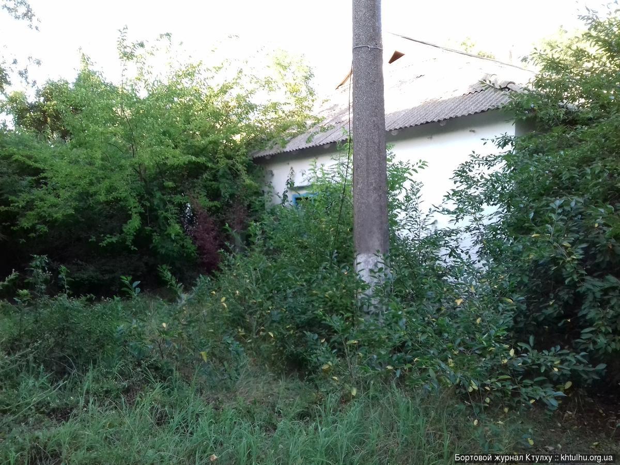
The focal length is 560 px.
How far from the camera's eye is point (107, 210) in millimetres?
9516

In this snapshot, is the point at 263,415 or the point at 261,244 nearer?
the point at 263,415

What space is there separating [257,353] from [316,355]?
2.50 feet

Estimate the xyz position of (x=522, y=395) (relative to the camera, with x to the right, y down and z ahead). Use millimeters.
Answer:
(1440, 1104, 3770)

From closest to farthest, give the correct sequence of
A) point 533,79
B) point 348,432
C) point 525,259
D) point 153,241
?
point 348,432, point 525,259, point 533,79, point 153,241

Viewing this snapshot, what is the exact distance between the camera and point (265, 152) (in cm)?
1209

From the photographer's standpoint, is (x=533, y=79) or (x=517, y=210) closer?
(x=517, y=210)

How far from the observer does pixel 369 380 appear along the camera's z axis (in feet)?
14.2

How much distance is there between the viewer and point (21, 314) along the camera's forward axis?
4.91 m

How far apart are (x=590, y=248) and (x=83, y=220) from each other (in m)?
7.78

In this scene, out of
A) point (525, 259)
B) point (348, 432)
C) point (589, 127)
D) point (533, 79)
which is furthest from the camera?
point (533, 79)

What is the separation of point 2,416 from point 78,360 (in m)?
0.87

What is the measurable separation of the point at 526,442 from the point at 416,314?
3.85ft

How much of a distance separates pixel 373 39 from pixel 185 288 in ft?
19.6

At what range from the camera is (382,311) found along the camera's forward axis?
189 inches

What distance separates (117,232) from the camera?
9406 mm

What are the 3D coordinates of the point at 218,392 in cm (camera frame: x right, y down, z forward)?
(-74, 130, 454)

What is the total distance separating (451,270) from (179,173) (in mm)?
6444

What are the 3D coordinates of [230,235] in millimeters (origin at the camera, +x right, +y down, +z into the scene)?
(-1437, 61, 10086)

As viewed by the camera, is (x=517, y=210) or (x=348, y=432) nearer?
(x=348, y=432)

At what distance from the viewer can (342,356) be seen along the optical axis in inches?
196

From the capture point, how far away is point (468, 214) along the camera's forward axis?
19.9ft

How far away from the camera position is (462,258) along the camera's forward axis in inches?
226
